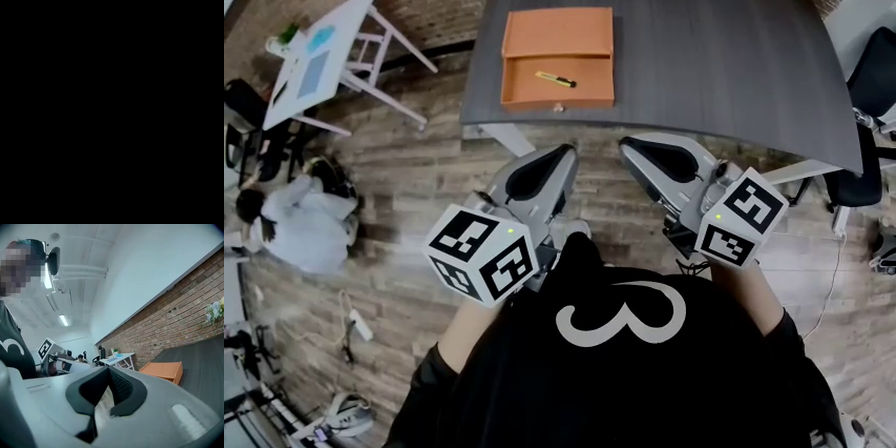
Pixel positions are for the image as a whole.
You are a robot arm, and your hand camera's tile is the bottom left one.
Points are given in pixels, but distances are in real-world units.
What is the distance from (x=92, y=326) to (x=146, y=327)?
295.3 cm

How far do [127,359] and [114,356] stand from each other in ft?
1.052

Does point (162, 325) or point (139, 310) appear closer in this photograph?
point (162, 325)

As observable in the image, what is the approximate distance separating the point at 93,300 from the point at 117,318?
1.833 meters

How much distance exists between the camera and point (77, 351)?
3846 millimetres

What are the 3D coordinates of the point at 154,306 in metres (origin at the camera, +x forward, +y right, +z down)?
(0.797, 0.591, -0.401)

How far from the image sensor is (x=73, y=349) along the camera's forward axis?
12.389ft

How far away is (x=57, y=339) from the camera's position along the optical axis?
11.369 feet

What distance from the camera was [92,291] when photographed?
6.793 feet

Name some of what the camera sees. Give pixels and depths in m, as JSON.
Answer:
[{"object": "box", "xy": [163, 371], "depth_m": 0.288}]

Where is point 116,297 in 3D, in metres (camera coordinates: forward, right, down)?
(1.268, 0.093, -0.809)

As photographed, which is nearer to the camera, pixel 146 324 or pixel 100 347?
pixel 146 324

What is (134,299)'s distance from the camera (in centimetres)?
91.6

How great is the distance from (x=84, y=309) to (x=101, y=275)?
6.474 ft

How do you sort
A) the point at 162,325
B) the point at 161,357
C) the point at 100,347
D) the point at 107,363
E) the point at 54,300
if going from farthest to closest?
1. the point at 100,347
2. the point at 54,300
3. the point at 107,363
4. the point at 162,325
5. the point at 161,357

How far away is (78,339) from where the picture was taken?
13.186 ft

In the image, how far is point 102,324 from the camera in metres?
2.223

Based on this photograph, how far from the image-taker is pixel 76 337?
398.9 centimetres
